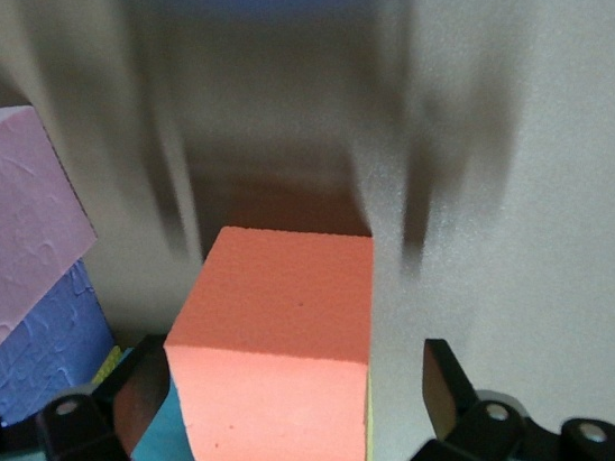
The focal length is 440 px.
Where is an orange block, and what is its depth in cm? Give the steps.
Pixel: (269, 338)
Edge pixels: (166, 341), (368, 349)
Size in pixels = sqrt((368 - 166)^2 + (349 - 341)^2) = 202 px
Physical size ≈ 5.6 cm
Distance = focal length * physical size / size in pixels = 440 * 5.6 / 202 = 12.2 cm
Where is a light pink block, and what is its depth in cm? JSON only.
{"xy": [27, 230], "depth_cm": 15.3}
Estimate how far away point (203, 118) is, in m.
0.15
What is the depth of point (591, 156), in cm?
13.8
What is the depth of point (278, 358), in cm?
11.8
